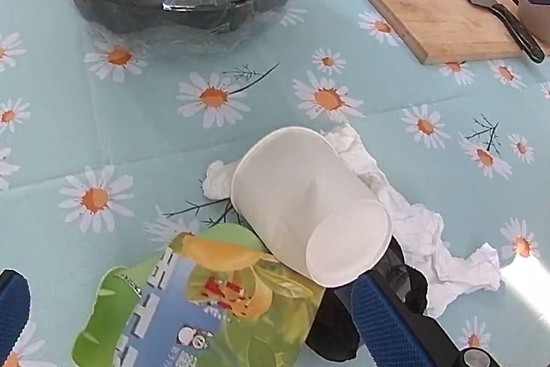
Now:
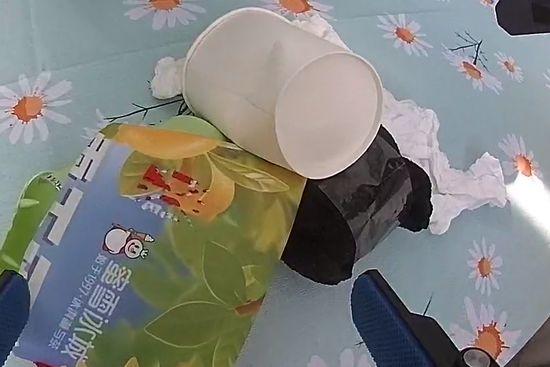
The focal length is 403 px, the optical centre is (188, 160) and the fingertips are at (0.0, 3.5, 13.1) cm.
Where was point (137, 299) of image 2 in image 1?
out of view
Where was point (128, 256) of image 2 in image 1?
[194, 347]
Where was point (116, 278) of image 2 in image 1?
[186, 363]
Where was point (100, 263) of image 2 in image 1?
[174, 352]
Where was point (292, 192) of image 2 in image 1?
[314, 297]
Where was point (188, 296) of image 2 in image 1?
out of view
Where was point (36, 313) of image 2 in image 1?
out of view
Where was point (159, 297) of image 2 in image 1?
out of view
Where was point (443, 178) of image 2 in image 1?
[444, 269]
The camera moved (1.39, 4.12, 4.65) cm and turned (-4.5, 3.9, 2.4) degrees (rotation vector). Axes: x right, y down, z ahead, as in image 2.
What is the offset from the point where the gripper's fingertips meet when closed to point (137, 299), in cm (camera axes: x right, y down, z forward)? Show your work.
In image 1: out of view, so can't triangulate
Depth ~ 12.1 cm
Right of the camera ~ -1.6 cm
Down from the camera ~ 4.4 cm
From the fingertips = (right, down, depth) - fingertips = (-1.6, 4.4, 12.1) - (0.0, 3.5, 13.1) = (-1.6, 0.9, -1.0) cm
Between the fingers? yes
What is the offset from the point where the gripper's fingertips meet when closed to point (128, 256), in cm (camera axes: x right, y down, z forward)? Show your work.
In image 1: (194, 347)
Lens distortion: too large to triangulate
Depth ~ 12.7 cm
Right of the camera = (x - centre x) * depth / focal length = (128 - 188) * 12.7 / 403 = -1.9 cm
Down from the camera = (y - centre y) * depth / focal length = (256 - 160) * 12.7 / 403 = 3.0 cm
From the fingertips = (right, down, depth) - fingertips = (-1.9, 3.0, 12.7) - (0.0, 3.5, 13.1) = (-1.9, -0.5, -0.4) cm
Between the fingers? yes
